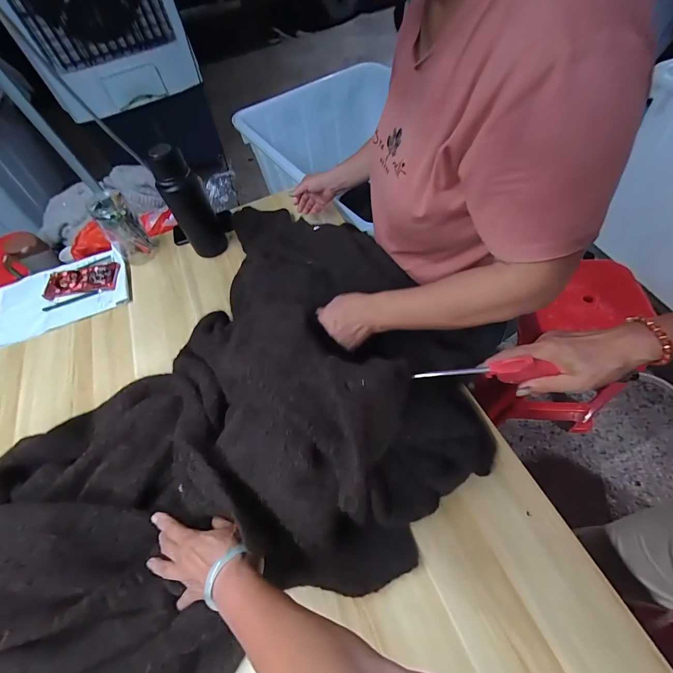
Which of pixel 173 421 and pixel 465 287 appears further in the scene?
pixel 173 421

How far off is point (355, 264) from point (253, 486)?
370mm

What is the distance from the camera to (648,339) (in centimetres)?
33.2

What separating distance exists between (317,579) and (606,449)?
119.6 centimetres

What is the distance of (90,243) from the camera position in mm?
895

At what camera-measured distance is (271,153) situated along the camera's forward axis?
1093mm

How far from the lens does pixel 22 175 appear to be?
4.749ft

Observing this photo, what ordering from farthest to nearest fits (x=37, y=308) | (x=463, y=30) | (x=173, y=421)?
(x=37, y=308) > (x=173, y=421) > (x=463, y=30)

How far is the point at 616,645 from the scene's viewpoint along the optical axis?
0.379 meters

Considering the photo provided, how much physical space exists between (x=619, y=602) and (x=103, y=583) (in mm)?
627

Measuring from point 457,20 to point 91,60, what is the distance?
6.305 feet

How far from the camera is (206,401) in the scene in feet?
1.637

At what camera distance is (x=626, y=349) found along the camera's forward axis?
1.105 ft

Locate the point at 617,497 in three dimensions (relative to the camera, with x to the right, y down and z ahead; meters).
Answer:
(0.900, 0.514, 1.043)

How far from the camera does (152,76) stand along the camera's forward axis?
157.2cm

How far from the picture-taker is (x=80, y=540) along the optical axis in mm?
409

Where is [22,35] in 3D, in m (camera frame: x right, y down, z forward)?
(-1.297, -1.242, 1.344)

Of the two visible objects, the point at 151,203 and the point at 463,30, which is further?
the point at 151,203

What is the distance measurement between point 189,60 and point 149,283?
1.418 metres

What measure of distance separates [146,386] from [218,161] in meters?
2.016

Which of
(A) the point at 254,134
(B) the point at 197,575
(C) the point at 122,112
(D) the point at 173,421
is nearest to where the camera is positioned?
(B) the point at 197,575

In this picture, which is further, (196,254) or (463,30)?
(196,254)

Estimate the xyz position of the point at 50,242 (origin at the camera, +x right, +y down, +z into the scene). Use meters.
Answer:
(-0.905, -0.299, 1.031)
